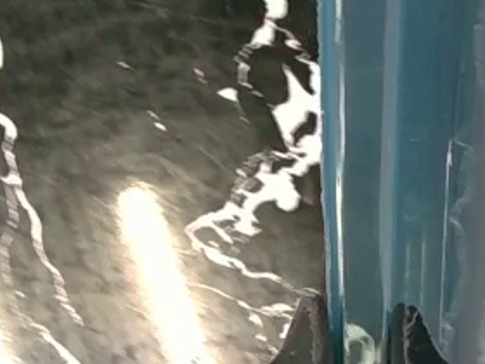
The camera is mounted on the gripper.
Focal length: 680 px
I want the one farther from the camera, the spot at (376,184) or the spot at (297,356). the spot at (376,184)
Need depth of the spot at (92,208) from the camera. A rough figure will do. roughly 212 millimeters
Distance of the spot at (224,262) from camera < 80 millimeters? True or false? false
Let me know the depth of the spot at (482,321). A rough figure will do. roughly 196 millimeters
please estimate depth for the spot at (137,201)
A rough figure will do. roughly 209 millimeters
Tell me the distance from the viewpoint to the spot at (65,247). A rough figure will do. roughly 217 millimeters
